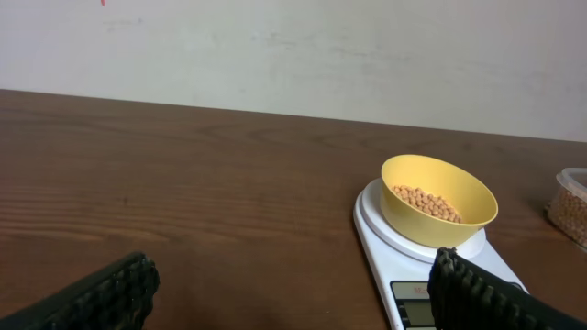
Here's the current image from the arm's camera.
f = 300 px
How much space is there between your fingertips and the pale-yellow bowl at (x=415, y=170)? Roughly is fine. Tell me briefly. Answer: The fingertips are 0.31 m from the pale-yellow bowl at (x=415, y=170).
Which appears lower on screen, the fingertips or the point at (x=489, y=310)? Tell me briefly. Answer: The point at (x=489, y=310) is lower in the photo.
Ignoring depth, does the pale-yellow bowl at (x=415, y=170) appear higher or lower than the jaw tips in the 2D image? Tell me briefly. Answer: In the 2D image, the pale-yellow bowl at (x=415, y=170) appears higher than the jaw tips.
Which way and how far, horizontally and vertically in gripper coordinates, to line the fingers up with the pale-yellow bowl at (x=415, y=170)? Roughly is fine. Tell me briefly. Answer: You'd move 0.15 m to the right and 0.09 m down.
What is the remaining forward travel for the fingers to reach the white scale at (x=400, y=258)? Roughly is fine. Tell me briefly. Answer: Approx. 0.16 m.
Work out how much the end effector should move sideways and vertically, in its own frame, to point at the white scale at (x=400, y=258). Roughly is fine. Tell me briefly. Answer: You'd move 0.10 m to the right and 0.14 m down.
